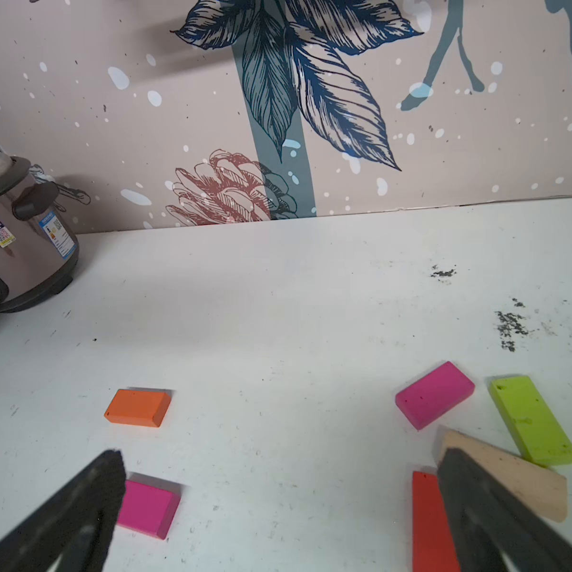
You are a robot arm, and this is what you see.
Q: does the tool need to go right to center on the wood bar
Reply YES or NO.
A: YES
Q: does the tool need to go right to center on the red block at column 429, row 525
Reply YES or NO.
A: YES
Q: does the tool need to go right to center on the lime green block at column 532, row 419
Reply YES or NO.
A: YES
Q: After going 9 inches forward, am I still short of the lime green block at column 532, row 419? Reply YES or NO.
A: NO
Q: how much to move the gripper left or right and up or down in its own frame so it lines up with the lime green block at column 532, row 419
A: The alignment correction needed for the lime green block at column 532, row 419 in the end effector's frame is 7.4 inches right and 4.2 inches down.
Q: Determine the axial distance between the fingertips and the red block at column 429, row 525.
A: The gripper's remaining advance to be level with the red block at column 429, row 525 is 2.4 inches.
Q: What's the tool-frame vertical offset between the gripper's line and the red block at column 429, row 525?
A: On the wrist cam picture, the red block at column 429, row 525 is away from where the fingers aim, vertically, by 5.6 inches down.
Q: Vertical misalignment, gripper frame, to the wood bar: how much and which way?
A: The TCP, moving up or down in the tool frame to center on the wood bar, needs to go 4.8 inches down.
